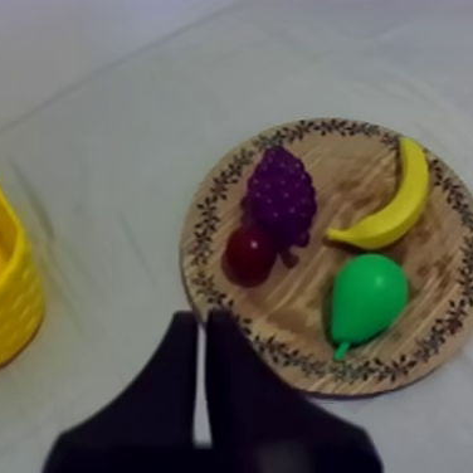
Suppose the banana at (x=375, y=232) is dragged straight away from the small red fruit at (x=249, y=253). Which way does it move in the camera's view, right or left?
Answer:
Right.
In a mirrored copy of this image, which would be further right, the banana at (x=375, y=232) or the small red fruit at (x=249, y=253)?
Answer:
The small red fruit.
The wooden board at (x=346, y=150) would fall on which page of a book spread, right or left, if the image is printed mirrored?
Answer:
Left.
